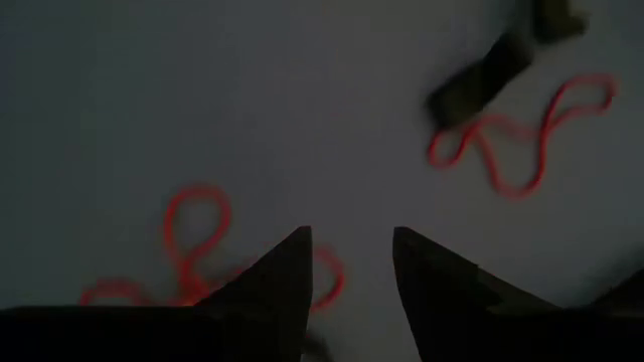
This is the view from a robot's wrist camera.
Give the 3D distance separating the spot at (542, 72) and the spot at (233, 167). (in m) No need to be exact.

Somewhere around 0.18 metres.

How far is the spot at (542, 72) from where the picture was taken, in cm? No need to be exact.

Estimated at 19 centimetres.

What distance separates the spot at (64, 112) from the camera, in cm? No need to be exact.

Close to 14 centimetres.

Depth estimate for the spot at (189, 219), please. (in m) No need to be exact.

0.16 metres from the camera.

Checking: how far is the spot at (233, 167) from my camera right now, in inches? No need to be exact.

The spot at (233, 167) sits about 6 inches away.

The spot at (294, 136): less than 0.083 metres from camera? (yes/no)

No

